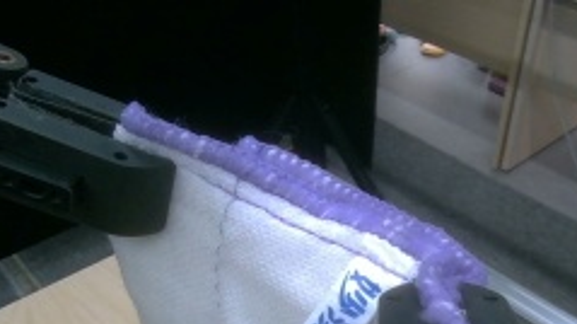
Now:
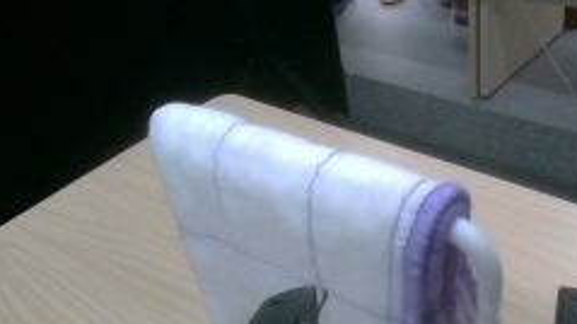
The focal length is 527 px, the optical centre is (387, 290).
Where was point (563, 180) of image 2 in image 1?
[564, 270]
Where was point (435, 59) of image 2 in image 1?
[464, 121]
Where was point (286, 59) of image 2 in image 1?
[326, 102]
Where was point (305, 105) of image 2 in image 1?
[335, 148]
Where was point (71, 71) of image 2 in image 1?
[127, 87]
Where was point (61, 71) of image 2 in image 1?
[118, 86]
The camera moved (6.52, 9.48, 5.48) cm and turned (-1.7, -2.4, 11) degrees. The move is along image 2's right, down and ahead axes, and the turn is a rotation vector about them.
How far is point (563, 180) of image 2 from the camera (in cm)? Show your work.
In image 1: (564, 270)
Lens distortion: small
Corrected for the turn = (564, 270) rotated by (1.7, 2.4, -11) degrees = (581, 218)
Shift in y = 218 - 180 = 38 px
Pixels from centre = 218 - 290 = -72 px
Depth = (focal length * move down - pixels from centre * move ahead) / shift = (527 * 9.48 - (-72) * 5.48) / 38 = (4995.96 - (-394.56)) / 38 = 5390.52 / 38 = 141.9 cm
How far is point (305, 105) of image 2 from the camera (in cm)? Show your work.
In image 1: (335, 148)
Lens distortion: small
Corrected for the turn = (335, 148) rotated by (1.7, 2.4, -11) degrees = (329, 142)
Shift in y = 142 - 105 = 37 px
Pixels from centre = 142 - 290 = -148 px
Depth = (focal length * move down - pixels from centre * move ahead) / shift = (527 * 9.48 - (-148) * 5.48) / 37 = (4995.96 - (-811.04)) / 37 = 5807 / 37 = 156.9 cm
